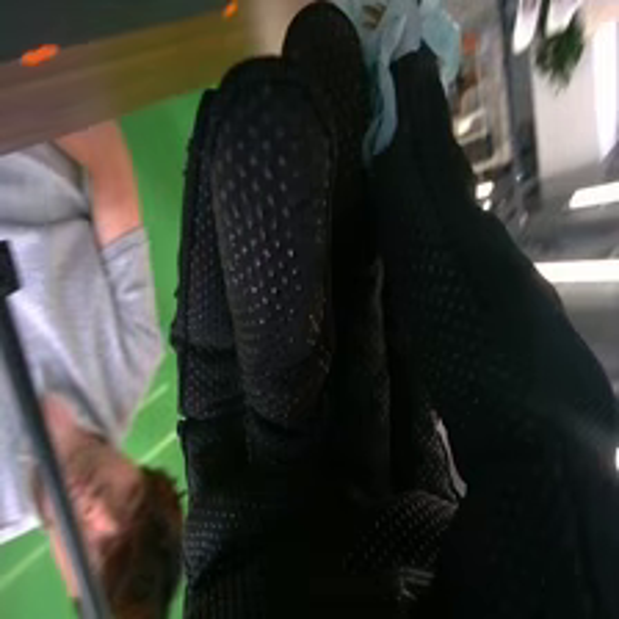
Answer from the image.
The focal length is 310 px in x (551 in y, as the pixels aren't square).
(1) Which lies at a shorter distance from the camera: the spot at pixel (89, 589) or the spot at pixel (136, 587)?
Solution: the spot at pixel (89, 589)
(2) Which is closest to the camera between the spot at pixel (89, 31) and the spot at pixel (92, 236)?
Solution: the spot at pixel (89, 31)
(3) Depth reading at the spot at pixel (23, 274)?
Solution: 0.567 meters
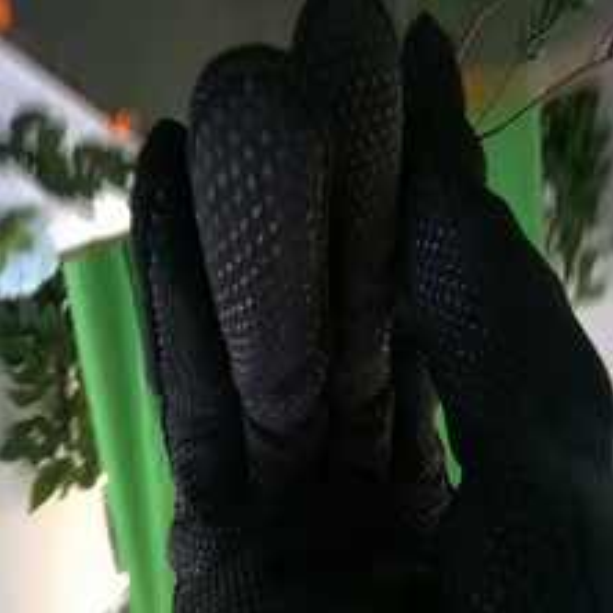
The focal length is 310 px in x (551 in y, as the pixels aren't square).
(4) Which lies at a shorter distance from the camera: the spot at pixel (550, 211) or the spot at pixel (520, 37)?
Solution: the spot at pixel (520, 37)
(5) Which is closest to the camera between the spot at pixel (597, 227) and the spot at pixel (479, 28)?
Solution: the spot at pixel (479, 28)
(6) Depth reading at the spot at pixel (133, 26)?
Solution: 0.129 meters
